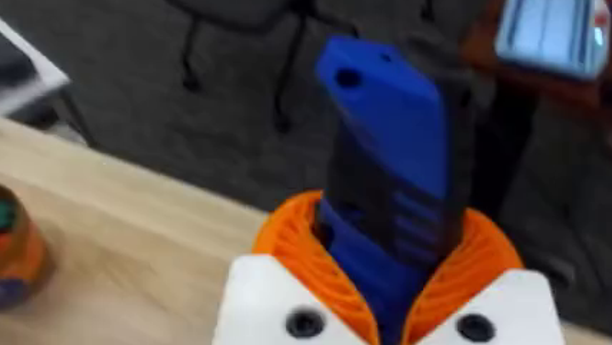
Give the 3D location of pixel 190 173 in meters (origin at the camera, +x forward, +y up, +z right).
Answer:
(2.216, -0.007, -0.463)

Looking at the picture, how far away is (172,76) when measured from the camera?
8.485 feet

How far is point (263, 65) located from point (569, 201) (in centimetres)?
154.2

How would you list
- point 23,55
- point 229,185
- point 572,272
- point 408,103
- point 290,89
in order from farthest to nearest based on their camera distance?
1. point 290,89
2. point 229,185
3. point 572,272
4. point 23,55
5. point 408,103

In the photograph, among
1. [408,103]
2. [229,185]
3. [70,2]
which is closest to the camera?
[408,103]

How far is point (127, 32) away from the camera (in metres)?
2.812

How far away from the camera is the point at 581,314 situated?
1737mm

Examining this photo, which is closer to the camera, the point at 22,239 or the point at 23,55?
the point at 22,239

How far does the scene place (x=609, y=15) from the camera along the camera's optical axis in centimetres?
121.1

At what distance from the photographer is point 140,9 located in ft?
9.625

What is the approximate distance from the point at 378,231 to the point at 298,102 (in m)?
2.300

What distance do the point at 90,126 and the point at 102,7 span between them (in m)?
0.880

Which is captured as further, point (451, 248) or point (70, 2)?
point (70, 2)

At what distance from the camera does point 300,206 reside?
17.2 cm

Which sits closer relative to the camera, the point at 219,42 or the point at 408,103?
the point at 408,103

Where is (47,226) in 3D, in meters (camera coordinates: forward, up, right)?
(0.795, -0.078, -0.364)

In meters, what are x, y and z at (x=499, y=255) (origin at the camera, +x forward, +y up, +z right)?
(0.150, -0.025, 0.058)

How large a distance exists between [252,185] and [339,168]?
2.008 metres

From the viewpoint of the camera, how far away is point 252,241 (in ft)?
2.493

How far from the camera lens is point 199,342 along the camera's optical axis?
2.200 ft

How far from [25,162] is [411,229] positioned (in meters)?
0.854

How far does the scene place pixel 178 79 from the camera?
2.577 meters

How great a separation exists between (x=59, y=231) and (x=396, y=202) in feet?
2.409
